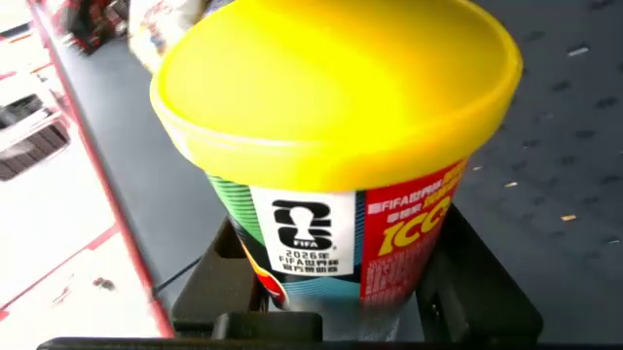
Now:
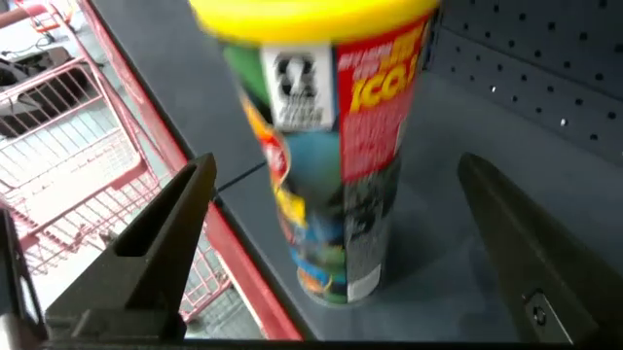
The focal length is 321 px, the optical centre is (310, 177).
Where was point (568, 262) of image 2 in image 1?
on the gripper
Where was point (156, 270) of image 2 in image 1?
on the gripper
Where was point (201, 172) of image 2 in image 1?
on the gripper
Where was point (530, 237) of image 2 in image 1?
on the gripper
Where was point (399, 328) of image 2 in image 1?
out of view
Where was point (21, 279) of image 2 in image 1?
out of view
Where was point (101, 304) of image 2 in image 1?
on the gripper
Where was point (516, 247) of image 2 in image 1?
on the gripper
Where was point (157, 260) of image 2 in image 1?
on the gripper
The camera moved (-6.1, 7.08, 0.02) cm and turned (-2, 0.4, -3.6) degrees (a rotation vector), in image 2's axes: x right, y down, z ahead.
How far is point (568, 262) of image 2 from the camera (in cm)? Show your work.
Same point in image 1: it moves with the camera, so can't triangulate
Estimated depth ≈ 7.4 cm
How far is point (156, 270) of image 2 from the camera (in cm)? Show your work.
Same point in image 1: it moves with the camera, so can't triangulate
Estimated depth ≈ 7.8 cm
